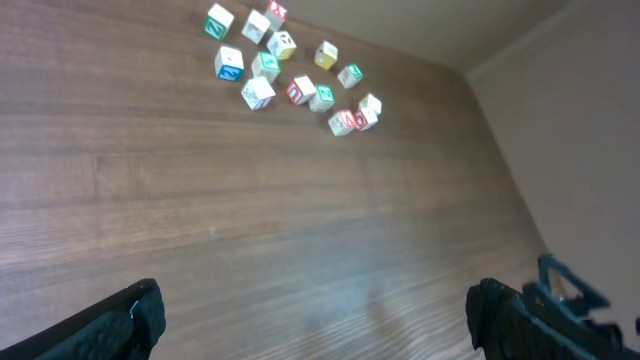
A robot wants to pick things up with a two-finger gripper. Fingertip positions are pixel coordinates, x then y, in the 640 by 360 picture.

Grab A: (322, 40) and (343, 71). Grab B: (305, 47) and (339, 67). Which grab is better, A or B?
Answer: B

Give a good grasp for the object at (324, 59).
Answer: [[311, 42], [334, 74]]

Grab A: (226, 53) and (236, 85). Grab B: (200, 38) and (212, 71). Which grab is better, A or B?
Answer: A

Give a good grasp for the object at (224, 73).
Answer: [[209, 69], [243, 80]]

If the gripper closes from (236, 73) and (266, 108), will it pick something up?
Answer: No

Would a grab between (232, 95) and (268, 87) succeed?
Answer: Yes

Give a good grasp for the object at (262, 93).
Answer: [[243, 105], [273, 104]]

